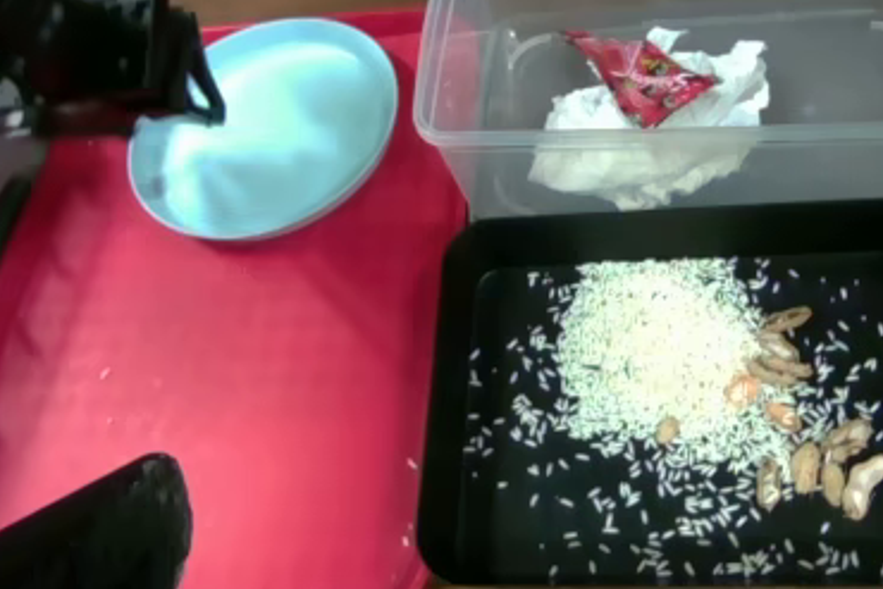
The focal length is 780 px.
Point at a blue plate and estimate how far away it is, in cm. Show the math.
Pixel: (235, 180)
Endpoints: (172, 227), (363, 37)
Size in the image = √((363 − 172)² + (227 − 37)²) = 269 px
Actual size ≈ 17.7 cm
Distance = focal length × actual size ÷ size in the image = 780 × 17.7 ÷ 269 = 51.3 cm
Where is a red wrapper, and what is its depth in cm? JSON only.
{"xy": [647, 79], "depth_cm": 45.2}
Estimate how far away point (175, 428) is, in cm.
42.7
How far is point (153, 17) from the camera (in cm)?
38.2
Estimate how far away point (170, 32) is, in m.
0.395
